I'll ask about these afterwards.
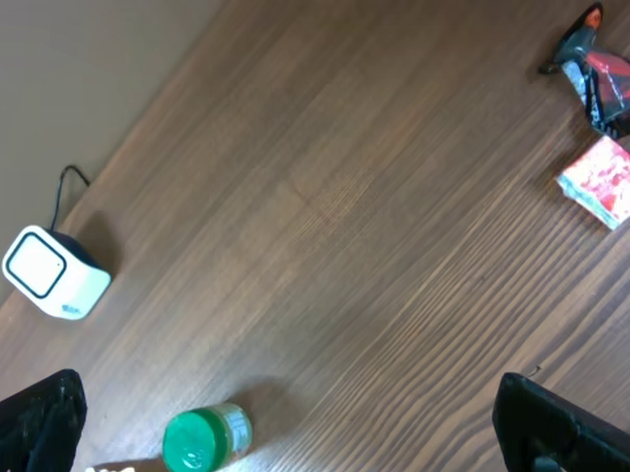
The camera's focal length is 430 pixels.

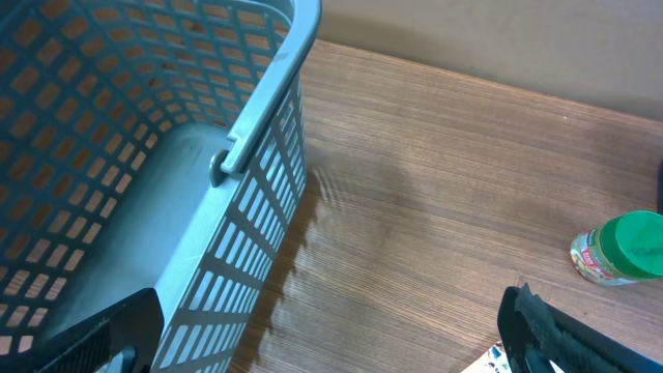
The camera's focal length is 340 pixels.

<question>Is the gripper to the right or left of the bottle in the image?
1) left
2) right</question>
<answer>1</answer>
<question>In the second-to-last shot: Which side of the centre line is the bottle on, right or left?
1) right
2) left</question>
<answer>2</answer>
